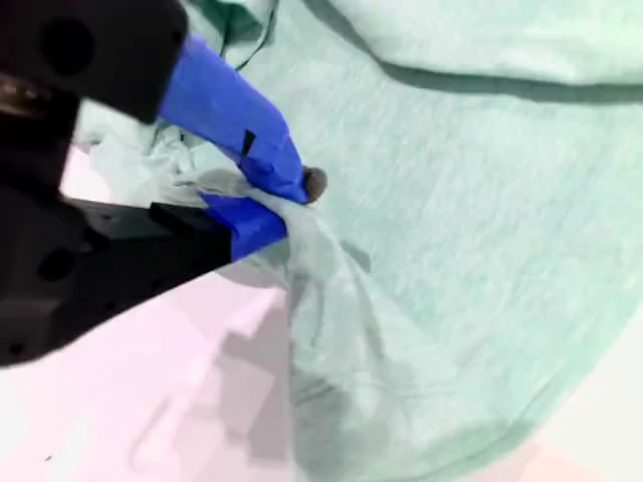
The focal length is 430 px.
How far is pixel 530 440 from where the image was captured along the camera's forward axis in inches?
4.18

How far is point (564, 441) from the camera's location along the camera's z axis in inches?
4.11

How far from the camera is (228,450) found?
0.490 feet

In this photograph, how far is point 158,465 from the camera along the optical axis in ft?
0.535

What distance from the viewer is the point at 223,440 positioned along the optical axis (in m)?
0.152

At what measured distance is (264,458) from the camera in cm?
14.2

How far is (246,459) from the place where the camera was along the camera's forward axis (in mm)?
145

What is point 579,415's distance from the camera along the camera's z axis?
0.104 metres
